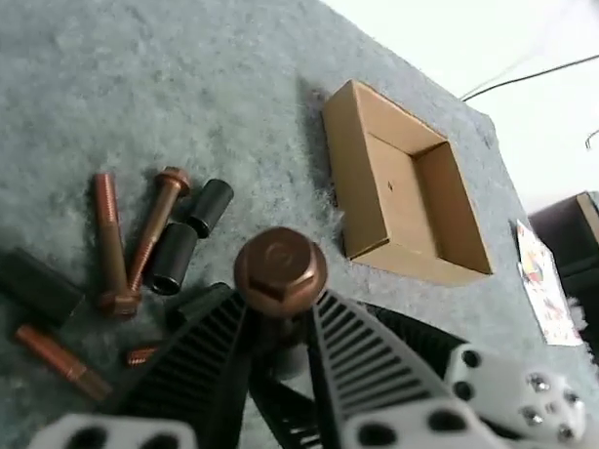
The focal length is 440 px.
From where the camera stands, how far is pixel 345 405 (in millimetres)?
82

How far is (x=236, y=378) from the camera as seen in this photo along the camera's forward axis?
0.320 feet

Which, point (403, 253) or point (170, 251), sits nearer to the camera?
point (170, 251)

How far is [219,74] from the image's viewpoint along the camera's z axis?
325 mm

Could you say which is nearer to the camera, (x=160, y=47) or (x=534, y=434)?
(x=534, y=434)

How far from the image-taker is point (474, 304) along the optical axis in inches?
17.38

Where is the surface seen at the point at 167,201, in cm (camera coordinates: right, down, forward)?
(-7.1, -1.2, 23.5)

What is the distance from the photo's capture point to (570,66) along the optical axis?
0.726 m

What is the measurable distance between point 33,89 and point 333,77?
0.293 m

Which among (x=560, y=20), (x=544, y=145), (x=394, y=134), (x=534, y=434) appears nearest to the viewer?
(x=534, y=434)

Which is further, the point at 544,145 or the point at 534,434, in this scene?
the point at 544,145

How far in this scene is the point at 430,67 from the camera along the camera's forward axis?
66.2 cm

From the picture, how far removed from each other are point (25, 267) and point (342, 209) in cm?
22.2

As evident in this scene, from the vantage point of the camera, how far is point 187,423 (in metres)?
0.079

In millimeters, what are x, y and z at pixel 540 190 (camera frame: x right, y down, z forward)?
(604, -84, 1113)

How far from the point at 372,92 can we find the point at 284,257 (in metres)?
0.311

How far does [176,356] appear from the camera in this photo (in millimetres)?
97

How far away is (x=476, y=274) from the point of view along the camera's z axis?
38.8 centimetres

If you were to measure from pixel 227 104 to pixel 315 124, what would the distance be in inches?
3.70

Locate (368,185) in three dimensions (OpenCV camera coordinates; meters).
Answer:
(0.051, -0.029, 0.327)

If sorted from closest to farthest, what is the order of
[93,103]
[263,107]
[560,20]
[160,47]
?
1. [93,103]
2. [160,47]
3. [263,107]
4. [560,20]

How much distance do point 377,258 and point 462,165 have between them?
33.1 cm

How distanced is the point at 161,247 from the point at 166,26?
0.177 m
